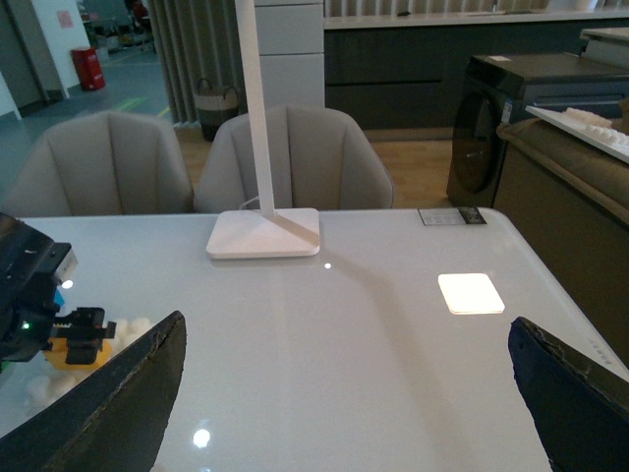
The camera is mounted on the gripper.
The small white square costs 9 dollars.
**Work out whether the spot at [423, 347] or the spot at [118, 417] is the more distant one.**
The more distant is the spot at [423, 347].

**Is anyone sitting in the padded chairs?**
No, the chairs are empty.

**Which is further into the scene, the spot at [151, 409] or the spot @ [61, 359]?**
The spot @ [61, 359] is more distant.

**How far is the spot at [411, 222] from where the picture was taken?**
Looks like 33.8 inches.

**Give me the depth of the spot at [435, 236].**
It's 31.9 inches away.

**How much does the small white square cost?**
The small white square costs 9 dollars.

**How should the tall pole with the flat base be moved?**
Keep it upright and support the base.

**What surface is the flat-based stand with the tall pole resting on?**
It is resting on a smooth white table.

